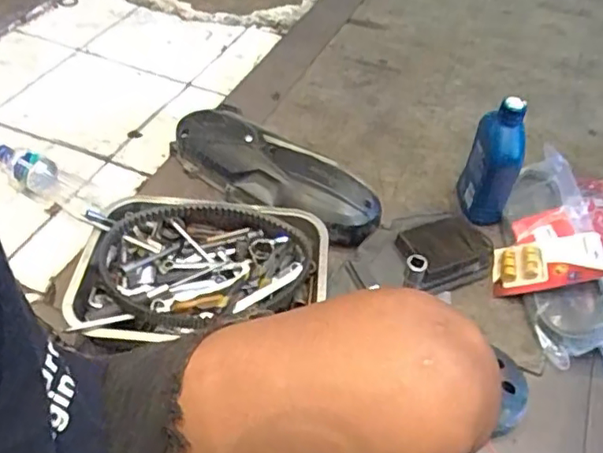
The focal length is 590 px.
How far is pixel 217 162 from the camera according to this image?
1.147 meters

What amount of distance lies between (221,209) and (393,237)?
0.295 metres

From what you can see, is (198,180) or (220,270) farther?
(198,180)

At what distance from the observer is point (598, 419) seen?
852 millimetres

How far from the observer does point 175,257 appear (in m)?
0.969

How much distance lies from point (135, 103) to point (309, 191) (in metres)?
0.681

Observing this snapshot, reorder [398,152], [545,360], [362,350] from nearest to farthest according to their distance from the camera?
[362,350] < [545,360] < [398,152]

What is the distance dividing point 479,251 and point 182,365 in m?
0.708

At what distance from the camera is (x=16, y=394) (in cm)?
25.5

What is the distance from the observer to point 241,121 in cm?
118.8

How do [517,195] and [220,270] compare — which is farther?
[517,195]

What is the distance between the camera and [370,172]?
1.208 m

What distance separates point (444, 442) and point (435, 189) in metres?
0.906

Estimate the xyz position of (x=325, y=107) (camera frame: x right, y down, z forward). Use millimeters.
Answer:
(54, -262, 1309)

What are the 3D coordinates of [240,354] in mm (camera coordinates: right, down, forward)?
(-34, 72, 332)

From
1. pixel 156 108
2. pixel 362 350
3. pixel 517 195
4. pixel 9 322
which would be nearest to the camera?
pixel 9 322

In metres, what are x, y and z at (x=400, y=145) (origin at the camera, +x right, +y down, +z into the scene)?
(0.209, -0.170, 1.252)

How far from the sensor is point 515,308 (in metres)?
0.947

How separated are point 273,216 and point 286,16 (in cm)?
97.0

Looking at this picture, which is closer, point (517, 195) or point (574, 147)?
point (517, 195)

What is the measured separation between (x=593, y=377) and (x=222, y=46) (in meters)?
1.214

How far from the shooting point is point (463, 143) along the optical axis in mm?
1221

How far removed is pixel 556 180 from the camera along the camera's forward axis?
109.1 centimetres
